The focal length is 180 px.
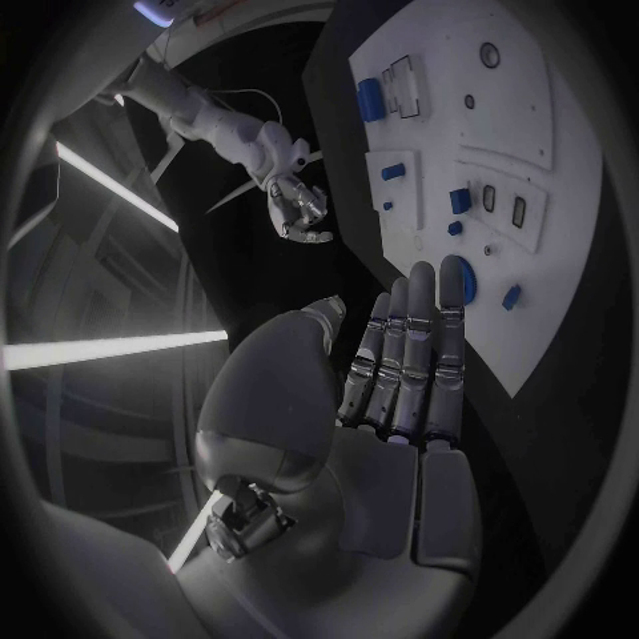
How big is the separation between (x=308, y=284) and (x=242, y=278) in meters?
0.363

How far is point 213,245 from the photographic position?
0.856 metres

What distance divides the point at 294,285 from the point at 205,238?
552 millimetres

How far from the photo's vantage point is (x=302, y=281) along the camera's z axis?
3.147ft

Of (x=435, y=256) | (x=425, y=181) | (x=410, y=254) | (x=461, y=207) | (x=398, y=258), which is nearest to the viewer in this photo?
(x=461, y=207)

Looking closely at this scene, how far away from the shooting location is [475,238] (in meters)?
0.167

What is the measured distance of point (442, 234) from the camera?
223mm

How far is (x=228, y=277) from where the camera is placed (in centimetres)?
91.4

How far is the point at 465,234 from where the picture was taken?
0.595ft

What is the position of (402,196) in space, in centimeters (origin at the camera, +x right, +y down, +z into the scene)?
(13.4, -16.7, 25.9)

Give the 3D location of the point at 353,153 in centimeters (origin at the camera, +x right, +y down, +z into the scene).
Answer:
(7.6, -33.2, 37.4)

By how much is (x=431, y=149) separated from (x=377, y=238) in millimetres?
273

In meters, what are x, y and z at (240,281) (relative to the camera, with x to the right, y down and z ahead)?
(-0.456, -0.174, 0.935)

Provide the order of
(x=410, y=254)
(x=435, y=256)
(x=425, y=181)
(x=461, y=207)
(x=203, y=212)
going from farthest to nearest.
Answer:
(x=203, y=212) → (x=410, y=254) → (x=435, y=256) → (x=425, y=181) → (x=461, y=207)

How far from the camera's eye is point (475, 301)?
0.199m

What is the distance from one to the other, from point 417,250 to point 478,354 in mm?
180

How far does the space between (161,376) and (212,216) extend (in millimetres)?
1205

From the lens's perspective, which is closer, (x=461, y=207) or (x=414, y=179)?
(x=461, y=207)

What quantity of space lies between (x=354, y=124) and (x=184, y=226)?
0.999m

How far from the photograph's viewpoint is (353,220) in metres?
0.548

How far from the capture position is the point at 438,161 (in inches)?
6.78

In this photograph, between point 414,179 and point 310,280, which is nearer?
point 414,179
